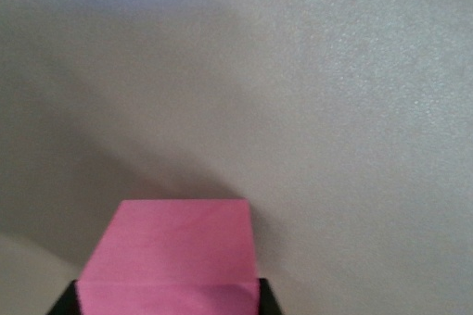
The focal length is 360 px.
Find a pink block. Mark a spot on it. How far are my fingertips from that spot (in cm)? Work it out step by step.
Where the fingertips would meet: at (170, 290), depth ≈ 16.4 cm
Pink block: at (168, 283), depth ≈ 11.0 cm
Ahead = object depth - fingertip depth = 11.0 - 16.4 = -5.4 cm
Right of the fingertips ≈ 0.3 cm
Down from the fingertips ≈ -2.2 cm
Straight-line distance = sqrt(ahead^2 + right^2 + down^2) = sqrt((-5.4)^2 + 0.3^2 + (-2.2)^2) = 5.8 cm
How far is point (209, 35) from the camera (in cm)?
14.1
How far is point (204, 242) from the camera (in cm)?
13.0
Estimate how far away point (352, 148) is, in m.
0.151
